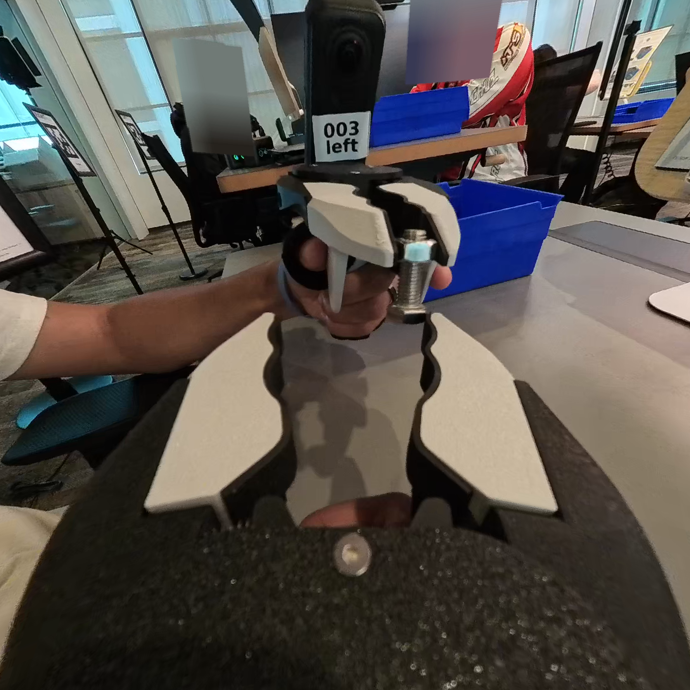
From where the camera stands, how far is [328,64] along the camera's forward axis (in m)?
0.176

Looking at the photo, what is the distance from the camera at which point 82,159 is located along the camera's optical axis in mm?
1685

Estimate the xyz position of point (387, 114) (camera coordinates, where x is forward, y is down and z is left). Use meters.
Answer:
(0.767, -0.583, -0.110)

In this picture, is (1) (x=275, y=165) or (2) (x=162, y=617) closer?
(2) (x=162, y=617)

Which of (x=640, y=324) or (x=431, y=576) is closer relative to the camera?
(x=431, y=576)

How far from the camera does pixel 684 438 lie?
0.206 m

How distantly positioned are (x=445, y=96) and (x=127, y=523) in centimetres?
103.2

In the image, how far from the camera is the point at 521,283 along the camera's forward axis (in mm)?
411

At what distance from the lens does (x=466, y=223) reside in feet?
1.121

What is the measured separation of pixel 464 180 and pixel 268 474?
59.2cm

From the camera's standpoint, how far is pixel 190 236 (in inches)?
161.48

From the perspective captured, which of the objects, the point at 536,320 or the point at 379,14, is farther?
the point at 536,320

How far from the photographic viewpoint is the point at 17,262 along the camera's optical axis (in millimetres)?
520

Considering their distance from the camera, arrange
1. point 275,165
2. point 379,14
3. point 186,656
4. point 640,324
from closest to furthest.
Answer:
point 186,656, point 379,14, point 640,324, point 275,165

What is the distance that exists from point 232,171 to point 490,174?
3.282 ft

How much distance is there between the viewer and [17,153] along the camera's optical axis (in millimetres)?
3481

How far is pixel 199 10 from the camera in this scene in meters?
3.568

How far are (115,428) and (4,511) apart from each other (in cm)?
10.5

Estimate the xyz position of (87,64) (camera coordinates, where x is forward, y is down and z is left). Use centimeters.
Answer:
(357.3, -318.5, 289.2)

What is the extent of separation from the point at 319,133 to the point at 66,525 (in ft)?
0.755

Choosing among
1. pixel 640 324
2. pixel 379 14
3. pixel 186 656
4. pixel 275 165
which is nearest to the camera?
pixel 186 656

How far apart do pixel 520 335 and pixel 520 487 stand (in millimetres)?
302

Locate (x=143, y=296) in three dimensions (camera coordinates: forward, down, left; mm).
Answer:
(361, -56, 226)
